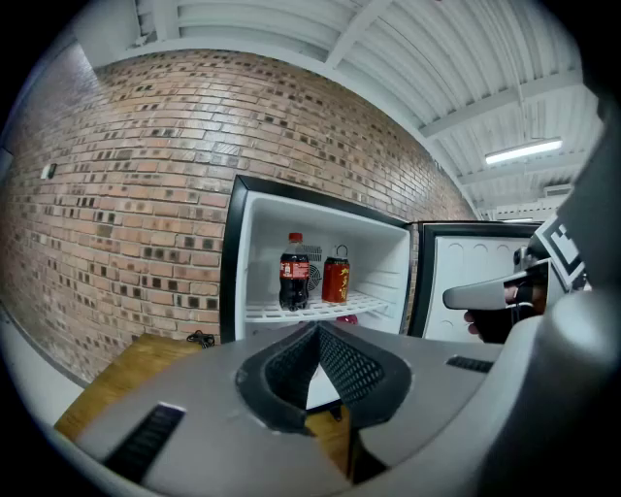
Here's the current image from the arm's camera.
Q1. How far does the spot at (x=331, y=314) sit from the dark cola bottle near (x=294, y=272)?
A1. 11.8 cm

Q2. Can you measure the spot at (x=420, y=283) to the spot at (x=206, y=289)?
A2. 70.8 cm

Q3. What's the straight distance from the spot at (x=381, y=240) over to the red can near (x=336, y=280)?
A3. 18.9 cm

Q4. i need the depth for the red can near (x=336, y=280)
A4. 33.6 cm

Q5. Does the dark cola bottle near (x=294, y=272) appear closer to the camera than the spot at (x=381, y=240) in this picture?
A5. yes

Q6. what depth is the spot at (x=331, y=314) at
A6. 28.5 cm

Q7. How far is the spot at (x=281, y=127) away from the spot at (x=393, y=207)?
A7. 85.0 cm

Q8. Please report the distance between the lens and the spot at (x=206, y=289).
A8. 49.7 cm

